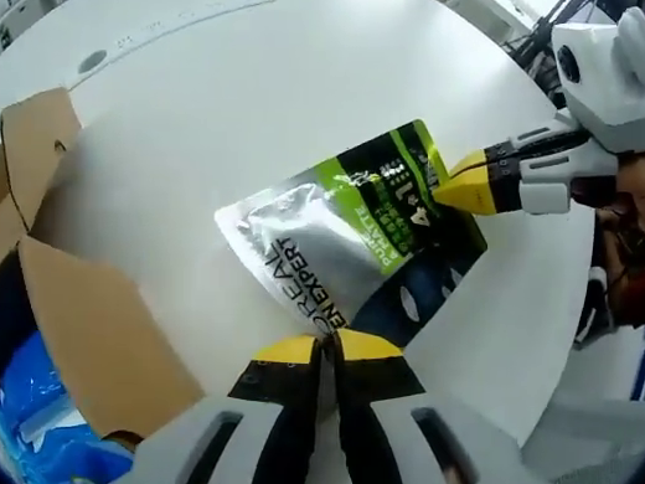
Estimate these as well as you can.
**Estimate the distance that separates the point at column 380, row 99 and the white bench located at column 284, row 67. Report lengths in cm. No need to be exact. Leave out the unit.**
9

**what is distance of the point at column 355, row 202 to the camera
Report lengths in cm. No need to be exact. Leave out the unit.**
15

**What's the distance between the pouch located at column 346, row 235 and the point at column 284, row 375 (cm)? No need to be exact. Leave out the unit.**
8

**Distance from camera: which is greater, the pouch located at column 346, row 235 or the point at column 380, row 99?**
point at column 380, row 99

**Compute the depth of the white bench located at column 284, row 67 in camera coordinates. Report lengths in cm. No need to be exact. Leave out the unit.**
19

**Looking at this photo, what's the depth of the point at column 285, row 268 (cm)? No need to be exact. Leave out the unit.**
12

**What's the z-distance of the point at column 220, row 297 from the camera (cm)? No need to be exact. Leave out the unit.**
13

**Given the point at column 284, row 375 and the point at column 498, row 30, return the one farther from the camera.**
point at column 498, row 30

